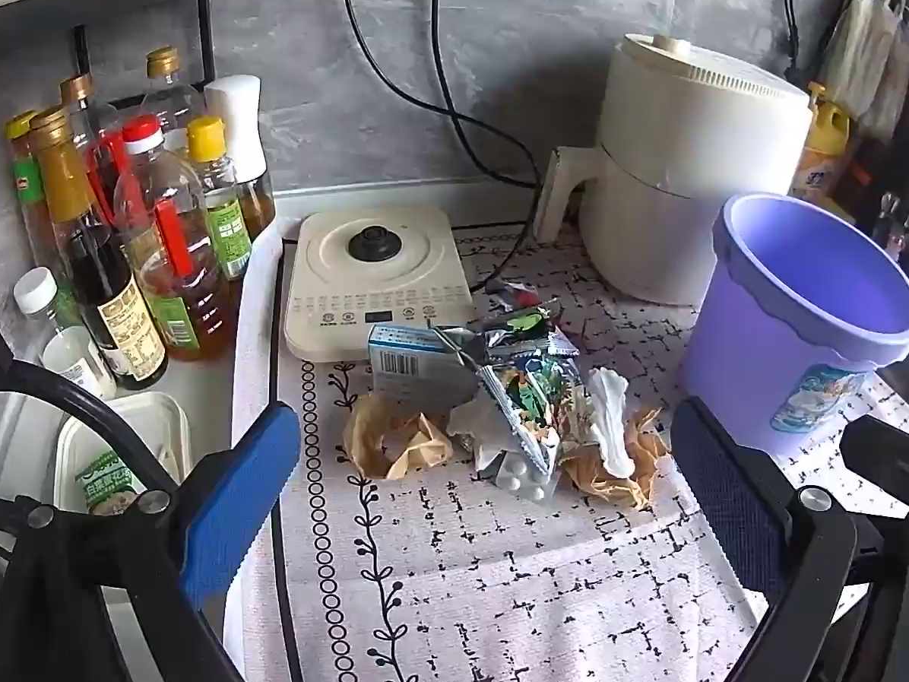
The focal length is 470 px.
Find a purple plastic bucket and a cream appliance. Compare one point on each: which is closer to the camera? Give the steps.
Purple plastic bucket: at (806, 306), depth ≈ 23.5 cm
Cream appliance: at (367, 268), depth ≈ 45.5 cm
Comparison: 23.5 < 45.5
Closer to the camera: purple plastic bucket
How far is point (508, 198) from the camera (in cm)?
58.9
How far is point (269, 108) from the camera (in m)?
0.46
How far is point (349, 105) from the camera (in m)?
0.48
